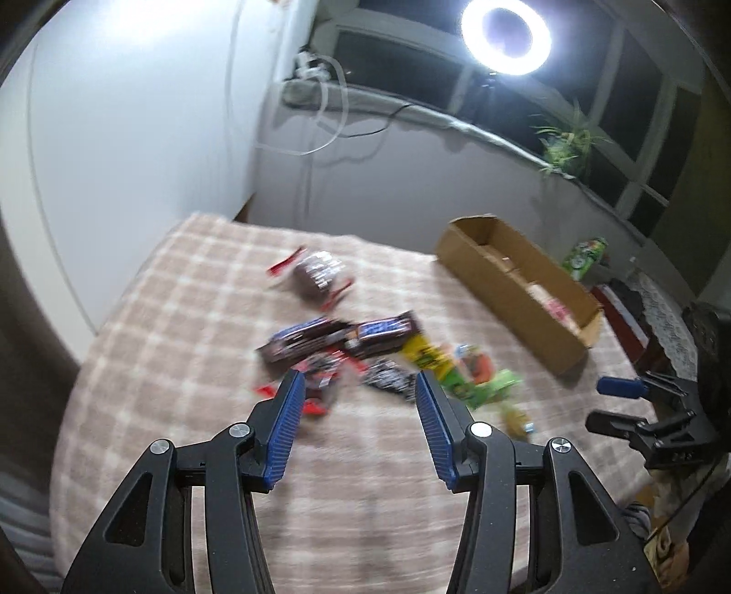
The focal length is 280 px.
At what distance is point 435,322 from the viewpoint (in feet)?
0.982

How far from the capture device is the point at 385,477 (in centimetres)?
16.9

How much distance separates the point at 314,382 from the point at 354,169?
635 mm

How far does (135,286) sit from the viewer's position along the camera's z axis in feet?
0.734

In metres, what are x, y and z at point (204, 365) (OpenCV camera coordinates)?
(-0.125, 0.049, 0.197)

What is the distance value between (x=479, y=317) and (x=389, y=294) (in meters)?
0.119

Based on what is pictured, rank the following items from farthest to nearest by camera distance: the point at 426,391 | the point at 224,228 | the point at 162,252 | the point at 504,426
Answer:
the point at 224,228 > the point at 162,252 > the point at 504,426 > the point at 426,391

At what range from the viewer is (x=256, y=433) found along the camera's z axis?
74 millimetres

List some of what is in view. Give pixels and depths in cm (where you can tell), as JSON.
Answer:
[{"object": "red-ended packet", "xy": [315, 273], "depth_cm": 26.6}, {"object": "ring light", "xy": [505, 34]}, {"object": "potted plant", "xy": [567, 141], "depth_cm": 54.3}, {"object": "open cardboard box", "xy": [516, 292], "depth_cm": 29.8}, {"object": "green package", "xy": [584, 257], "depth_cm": 76.4}]

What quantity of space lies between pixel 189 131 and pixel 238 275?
0.762ft

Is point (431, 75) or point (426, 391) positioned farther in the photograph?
point (431, 75)

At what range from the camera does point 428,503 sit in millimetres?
159

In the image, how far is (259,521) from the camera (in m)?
0.127

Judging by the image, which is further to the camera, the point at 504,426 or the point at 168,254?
the point at 168,254

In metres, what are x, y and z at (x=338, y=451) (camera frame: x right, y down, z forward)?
(-0.015, 0.103, 0.177)

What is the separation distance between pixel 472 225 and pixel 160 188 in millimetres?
449

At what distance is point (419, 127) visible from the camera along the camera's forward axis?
0.590 m

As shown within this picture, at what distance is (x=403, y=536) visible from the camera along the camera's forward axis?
13.8 centimetres
